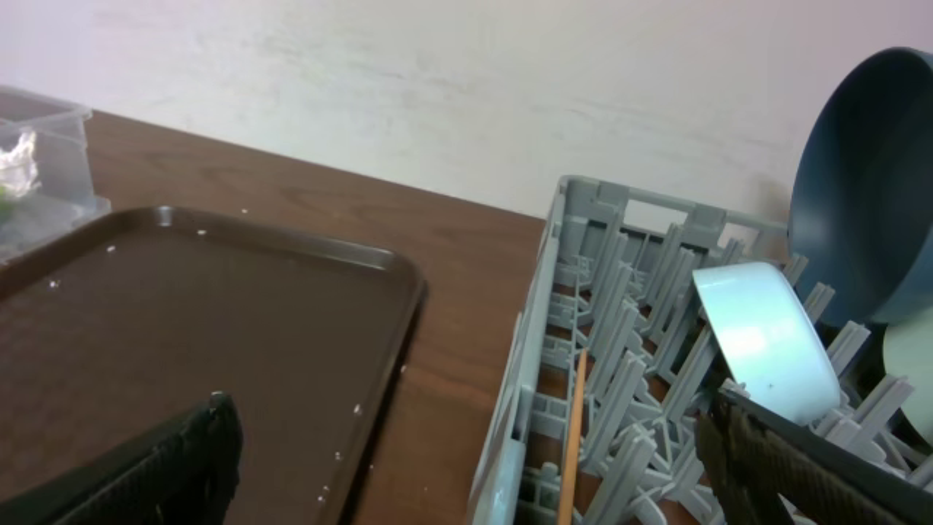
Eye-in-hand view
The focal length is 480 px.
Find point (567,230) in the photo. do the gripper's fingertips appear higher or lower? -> The gripper's fingertips are lower in the photo.
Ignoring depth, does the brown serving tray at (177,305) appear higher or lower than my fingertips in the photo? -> The brown serving tray at (177,305) is higher in the photo.
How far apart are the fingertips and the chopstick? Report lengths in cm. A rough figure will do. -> Approximately 20 cm.
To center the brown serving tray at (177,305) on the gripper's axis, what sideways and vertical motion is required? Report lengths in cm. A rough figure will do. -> Move 23 cm left and 11 cm down.
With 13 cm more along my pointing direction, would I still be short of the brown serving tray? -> yes
